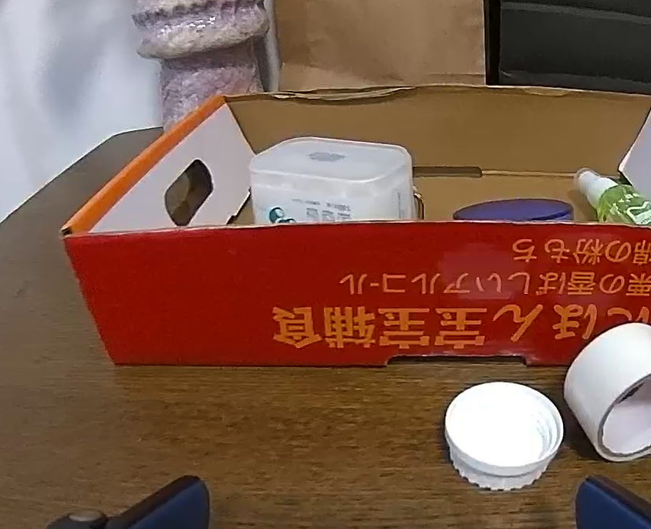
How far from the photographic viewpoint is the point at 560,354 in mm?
226

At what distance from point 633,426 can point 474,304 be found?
0.08 metres

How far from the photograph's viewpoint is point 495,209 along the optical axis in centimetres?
32.0

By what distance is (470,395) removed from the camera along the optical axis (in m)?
0.20

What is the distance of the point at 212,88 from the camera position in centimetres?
54.3

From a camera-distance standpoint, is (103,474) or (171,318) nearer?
(103,474)

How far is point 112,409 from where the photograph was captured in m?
0.24

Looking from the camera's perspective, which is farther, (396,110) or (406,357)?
(396,110)

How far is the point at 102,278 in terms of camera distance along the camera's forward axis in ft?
0.77

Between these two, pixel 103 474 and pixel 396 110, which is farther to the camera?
pixel 396 110

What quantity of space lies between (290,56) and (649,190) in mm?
378

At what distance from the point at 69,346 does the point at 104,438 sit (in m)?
0.08

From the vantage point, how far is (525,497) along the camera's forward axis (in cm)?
17.6

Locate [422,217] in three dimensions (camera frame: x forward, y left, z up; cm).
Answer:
(36.7, -6.2, 3.1)

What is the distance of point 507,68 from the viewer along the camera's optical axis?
1.566 ft

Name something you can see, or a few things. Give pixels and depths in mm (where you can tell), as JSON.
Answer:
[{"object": "white plastic container", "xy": [331, 186], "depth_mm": 216}, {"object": "white screw cap", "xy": [504, 434], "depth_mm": 183}, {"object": "white ring", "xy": [632, 390]}, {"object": "small green spray bottle", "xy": [618, 199], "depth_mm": 308}, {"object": "dark blue lid", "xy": [512, 209]}, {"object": "red cardboard box", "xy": [445, 307], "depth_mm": 221}]

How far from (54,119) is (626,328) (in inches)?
29.24

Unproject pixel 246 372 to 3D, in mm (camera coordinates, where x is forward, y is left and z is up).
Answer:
(250, 35, -47)
